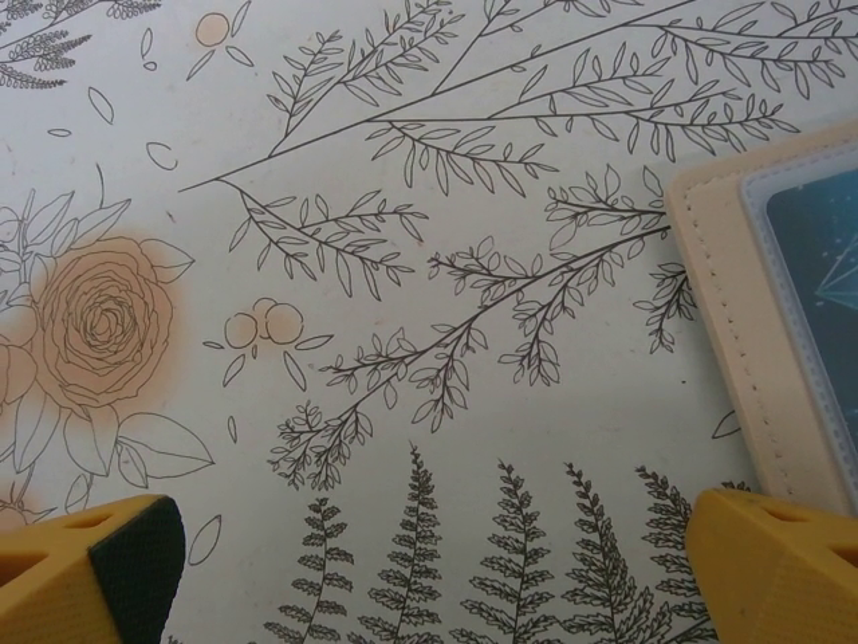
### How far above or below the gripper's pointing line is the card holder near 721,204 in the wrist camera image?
Up 0.050m

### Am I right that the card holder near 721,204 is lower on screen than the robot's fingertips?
No

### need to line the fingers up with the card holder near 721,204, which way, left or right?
Right

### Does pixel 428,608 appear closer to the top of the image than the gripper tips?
No

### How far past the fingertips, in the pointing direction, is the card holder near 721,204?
0.026m

